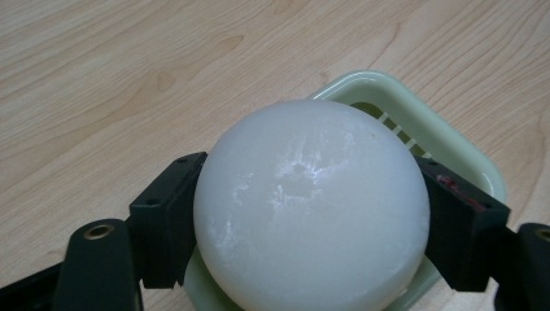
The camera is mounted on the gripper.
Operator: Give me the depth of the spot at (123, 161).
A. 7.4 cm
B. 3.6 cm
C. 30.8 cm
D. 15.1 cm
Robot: D. 15.1 cm
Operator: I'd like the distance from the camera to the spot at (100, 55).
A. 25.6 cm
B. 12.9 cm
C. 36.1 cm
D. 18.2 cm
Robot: D. 18.2 cm
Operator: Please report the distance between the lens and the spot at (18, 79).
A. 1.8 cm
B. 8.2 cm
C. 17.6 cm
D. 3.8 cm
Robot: C. 17.6 cm
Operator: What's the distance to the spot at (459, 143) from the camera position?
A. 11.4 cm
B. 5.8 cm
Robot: A. 11.4 cm
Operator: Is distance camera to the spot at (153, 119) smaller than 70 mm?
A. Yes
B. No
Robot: B. No
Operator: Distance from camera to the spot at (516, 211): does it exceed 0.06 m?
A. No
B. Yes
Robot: B. Yes
